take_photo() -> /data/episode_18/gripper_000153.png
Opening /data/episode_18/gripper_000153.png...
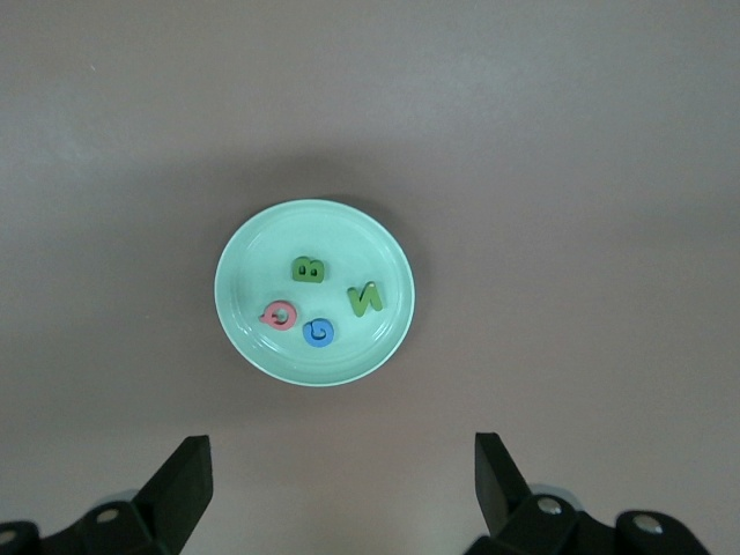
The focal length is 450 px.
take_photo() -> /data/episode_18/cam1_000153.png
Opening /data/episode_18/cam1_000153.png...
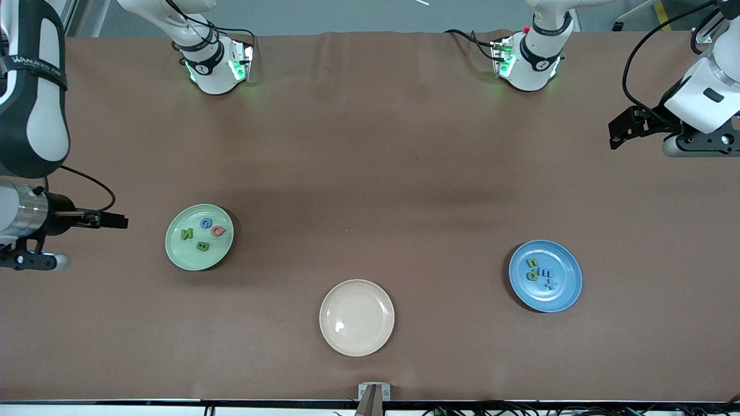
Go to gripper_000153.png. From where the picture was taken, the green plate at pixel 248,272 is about 45.8 cm away.
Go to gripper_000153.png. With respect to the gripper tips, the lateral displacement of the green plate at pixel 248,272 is 11.3 cm to the left.
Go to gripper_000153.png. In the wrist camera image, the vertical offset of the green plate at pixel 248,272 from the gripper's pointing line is 3.2 cm up.
